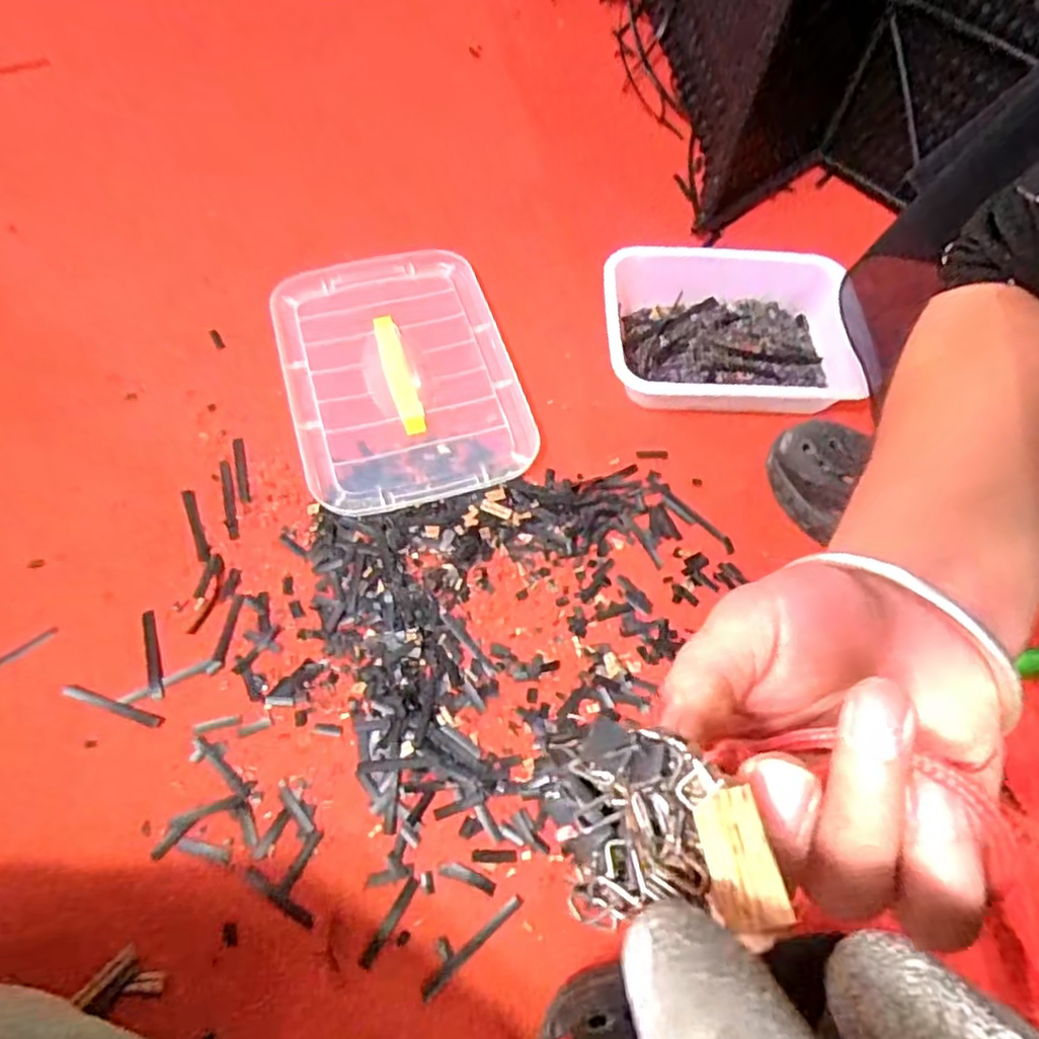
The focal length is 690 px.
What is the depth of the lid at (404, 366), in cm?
77.3
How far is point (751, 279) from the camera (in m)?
0.739
